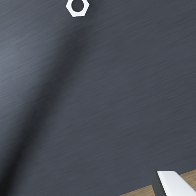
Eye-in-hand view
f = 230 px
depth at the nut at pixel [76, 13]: 11.8in.
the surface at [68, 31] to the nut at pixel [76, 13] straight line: 1.2in.
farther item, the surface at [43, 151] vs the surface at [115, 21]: The surface at [43, 151].
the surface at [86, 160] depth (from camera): 16.0in.
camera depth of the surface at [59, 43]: 12.8in.
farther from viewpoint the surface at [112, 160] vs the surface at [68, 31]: The surface at [112, 160].
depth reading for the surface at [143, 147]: 15.7in.
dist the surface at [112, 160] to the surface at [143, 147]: 2.2in.
